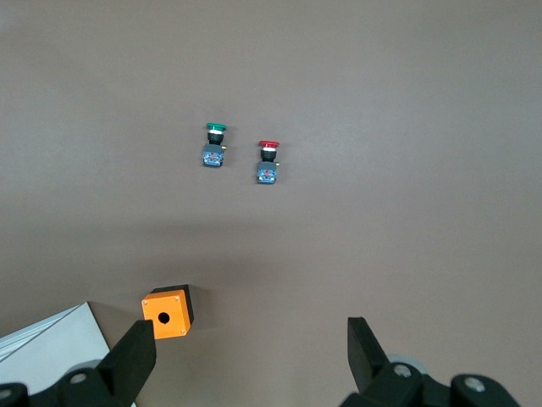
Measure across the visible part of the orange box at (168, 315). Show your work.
Physical size ~ 9.2 cm
Opposite edges: (164, 288), (172, 336)
Size in pixels = sqrt((172 - 164)**2 + (336 - 288)**2) = 49 px
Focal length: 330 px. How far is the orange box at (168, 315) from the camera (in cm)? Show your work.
Distance from the camera = focal length * physical size / size in pixels = 330 * 9.2 / 49 = 62.0 cm
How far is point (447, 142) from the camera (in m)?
0.63
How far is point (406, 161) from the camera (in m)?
0.64
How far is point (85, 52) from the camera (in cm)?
62.0
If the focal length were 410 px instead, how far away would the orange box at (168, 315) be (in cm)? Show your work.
Distance from the camera = focal length * physical size / size in pixels = 410 * 9.2 / 49 = 77.0 cm
